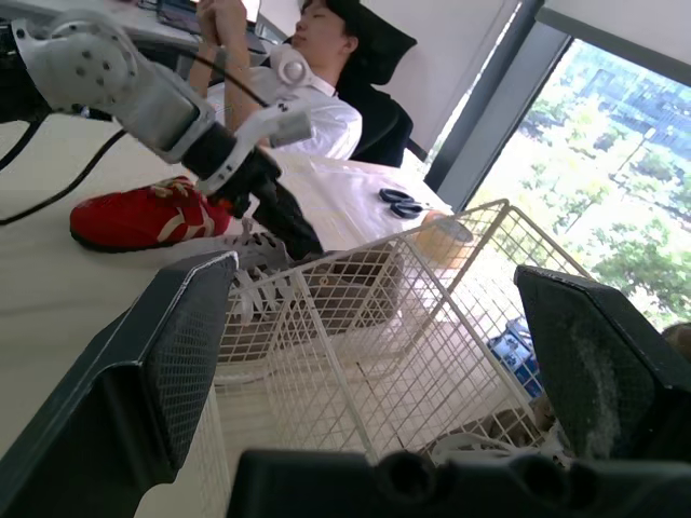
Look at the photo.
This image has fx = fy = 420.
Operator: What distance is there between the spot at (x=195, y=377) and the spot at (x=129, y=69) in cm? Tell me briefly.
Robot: 30.3 cm or so.
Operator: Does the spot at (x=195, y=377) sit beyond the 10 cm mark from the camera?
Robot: No.
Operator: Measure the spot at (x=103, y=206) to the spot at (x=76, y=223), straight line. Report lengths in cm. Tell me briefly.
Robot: 3.0 cm
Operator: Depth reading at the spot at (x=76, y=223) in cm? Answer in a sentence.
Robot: The depth is 40.3 cm.
